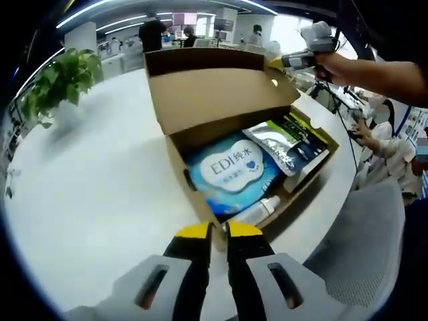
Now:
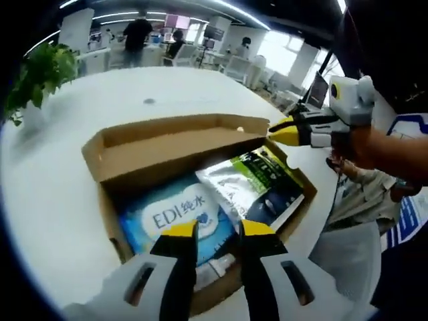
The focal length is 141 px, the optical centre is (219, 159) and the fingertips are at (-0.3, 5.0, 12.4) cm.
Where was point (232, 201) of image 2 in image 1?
[273, 149]
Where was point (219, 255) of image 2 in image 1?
[267, 195]
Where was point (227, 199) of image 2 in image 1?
[269, 148]
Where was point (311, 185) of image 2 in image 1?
[333, 141]
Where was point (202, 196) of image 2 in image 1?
[248, 148]
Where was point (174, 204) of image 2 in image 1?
[227, 155]
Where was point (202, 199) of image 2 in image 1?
[249, 150]
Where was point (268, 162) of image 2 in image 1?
[296, 124]
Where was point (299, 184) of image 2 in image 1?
[323, 140]
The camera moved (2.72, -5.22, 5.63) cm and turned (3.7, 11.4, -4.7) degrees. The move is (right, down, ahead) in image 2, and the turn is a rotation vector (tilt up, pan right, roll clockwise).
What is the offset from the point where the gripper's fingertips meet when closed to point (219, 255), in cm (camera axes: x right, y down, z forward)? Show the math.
Same point in image 1: (267, 195)
Lens distortion: too large to triangulate
Estimated depth ≈ 15.6 cm
Right of the camera ≈ 0.0 cm
Down from the camera ≈ 12.8 cm
Offset = (right, down, depth) − fingertips = (0.0, 12.8, 15.6) − (-0.3, 5.0, 12.4) = (0.3, 7.8, 3.2) cm
Would closing now pinch that exact spot? no
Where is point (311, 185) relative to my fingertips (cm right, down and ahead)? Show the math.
Same point in image 1: (333, 141)
Lens distortion: too large to triangulate
Estimated depth ≈ 21.5 cm
Right of the camera ≈ 16.8 cm
Down from the camera ≈ 4.8 cm
Offset = (right, down, depth) − fingertips = (16.8, 4.8, 21.5) − (-0.3, 5.0, 12.4) = (17.1, -0.2, 9.1) cm
Would closing now pinch that exact spot? no
